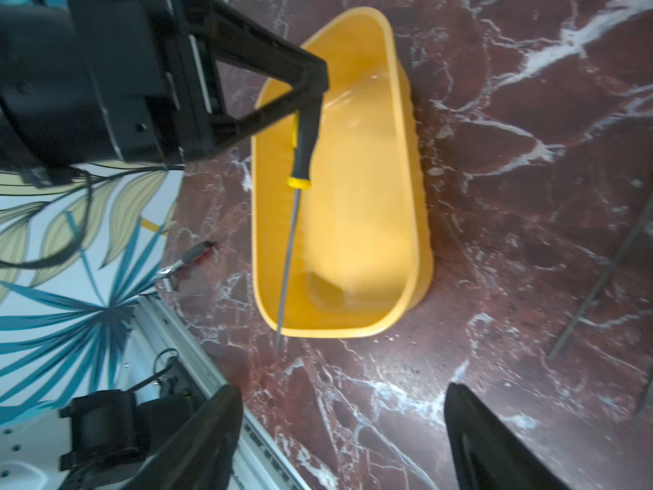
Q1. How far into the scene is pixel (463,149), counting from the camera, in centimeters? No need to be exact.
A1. 22

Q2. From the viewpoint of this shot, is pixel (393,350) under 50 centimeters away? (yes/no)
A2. Yes.

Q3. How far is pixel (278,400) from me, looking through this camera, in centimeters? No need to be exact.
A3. 32

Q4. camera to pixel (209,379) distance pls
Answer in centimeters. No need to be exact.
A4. 42

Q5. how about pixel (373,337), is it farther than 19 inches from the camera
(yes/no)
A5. No.

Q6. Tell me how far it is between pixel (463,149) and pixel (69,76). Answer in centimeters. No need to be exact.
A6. 24

